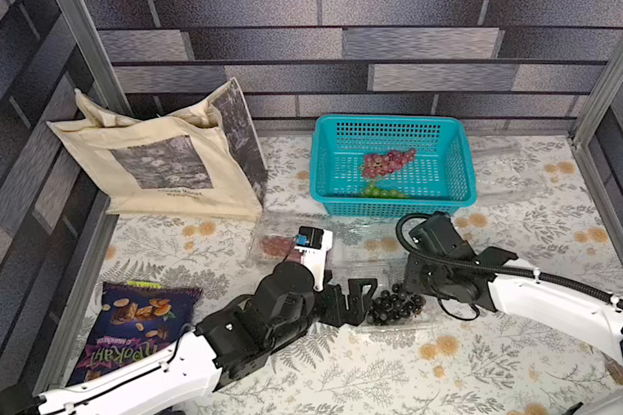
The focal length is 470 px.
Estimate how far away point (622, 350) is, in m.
0.453
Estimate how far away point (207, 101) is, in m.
0.888
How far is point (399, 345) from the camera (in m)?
0.888
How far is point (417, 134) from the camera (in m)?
1.153
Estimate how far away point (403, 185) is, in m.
1.132
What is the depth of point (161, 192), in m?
1.060
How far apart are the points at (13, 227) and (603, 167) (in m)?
1.300
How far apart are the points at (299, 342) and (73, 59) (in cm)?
76.1
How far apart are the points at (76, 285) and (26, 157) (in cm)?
32.1
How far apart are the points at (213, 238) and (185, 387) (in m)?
0.535
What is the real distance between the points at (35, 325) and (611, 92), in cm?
134.8
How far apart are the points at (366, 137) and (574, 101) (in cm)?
54.9
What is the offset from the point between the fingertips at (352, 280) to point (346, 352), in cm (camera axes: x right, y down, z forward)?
-0.8, 15.4, 8.9
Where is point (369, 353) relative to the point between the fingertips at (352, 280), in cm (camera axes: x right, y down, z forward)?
3.5, 15.7, 8.9
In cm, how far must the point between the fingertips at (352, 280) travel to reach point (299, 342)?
19.7
